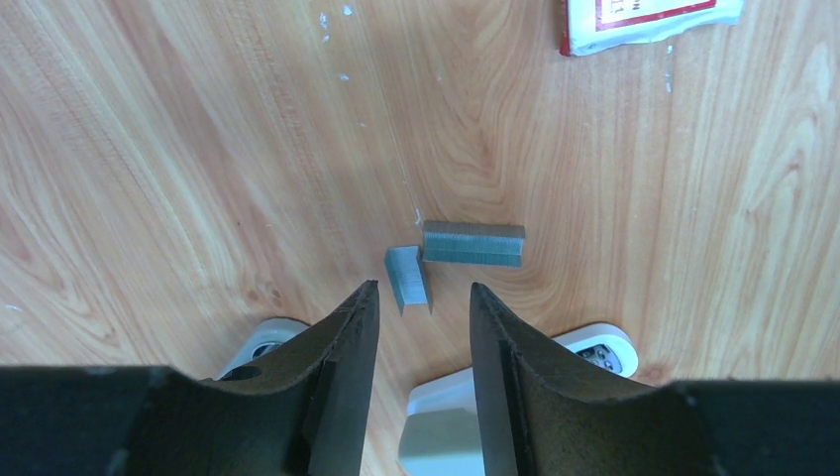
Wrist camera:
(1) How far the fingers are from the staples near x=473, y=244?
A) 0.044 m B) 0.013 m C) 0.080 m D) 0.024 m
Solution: D
